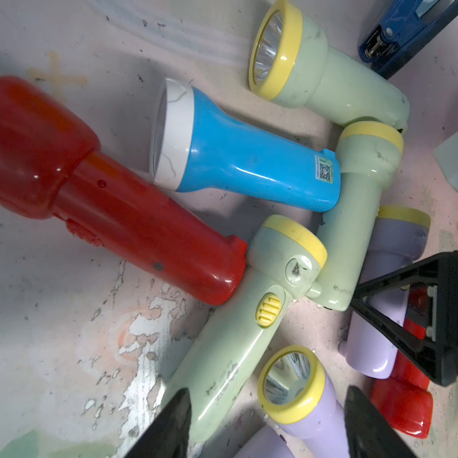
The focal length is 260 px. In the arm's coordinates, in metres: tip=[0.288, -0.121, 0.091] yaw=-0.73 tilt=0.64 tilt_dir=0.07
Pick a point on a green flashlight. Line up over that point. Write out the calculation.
Green flashlight: pixel (242, 344)
Spot straight below the gripper: (228, 345)
Offset right in the image ≈ 0.007 m
Offset up in the image ≈ 0.000 m
Image right, in the arm's axes = (cos(yaw), sin(yaw)) = (cos(-0.73), sin(-0.73)) = (0.745, -0.667)
Image up, in the arm's axes = (-sin(yaw), cos(yaw)) = (0.667, 0.745)
Move = offset right · image right + offset up · image up = 0.007 · (0.745, -0.667) + 0.000 · (0.667, 0.745) = (0.005, -0.005) m
New position = tip + move = (0.288, -0.121) + (0.005, -0.005) = (0.293, -0.126) m
Length of the move = √(0.005² + (-0.005)²) = 0.007 m
Lined up to begin with (within 0.02 m)? 0.007 < 0.02, so yes
